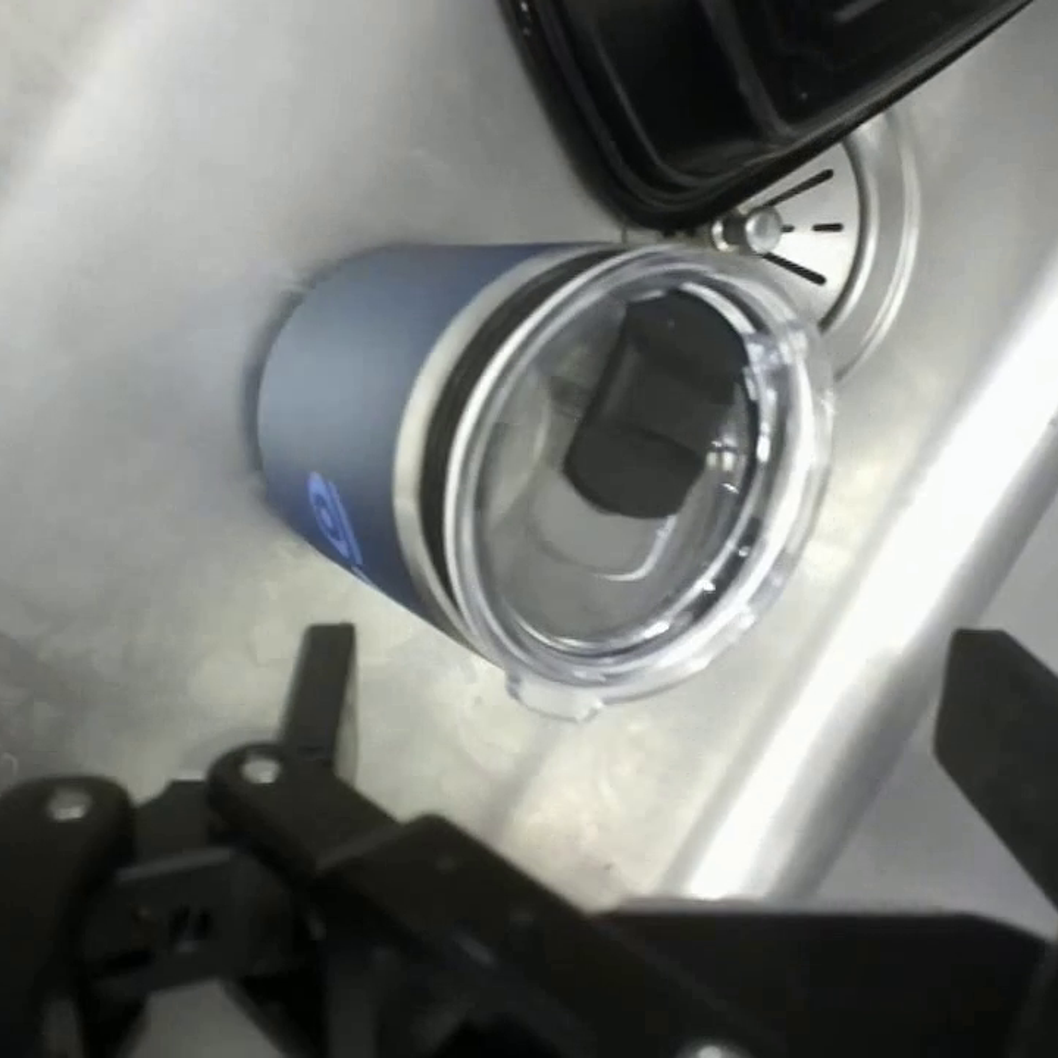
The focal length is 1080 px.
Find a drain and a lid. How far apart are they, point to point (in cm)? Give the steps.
Drain: at (832, 218), depth ≈ 36.1 cm
Lid: at (637, 465), depth ≈ 21.2 cm
Offset in the image plane ≈ 12.9 cm
Depth offset = 36.1 - 21.2 = 14.9 cm
Distance = √(offset in the image plane² + depth offset²) = √(12.9² + 14.9²) = 19.7 cm
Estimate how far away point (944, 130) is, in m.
0.371
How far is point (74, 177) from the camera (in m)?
0.254
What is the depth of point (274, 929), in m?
0.117
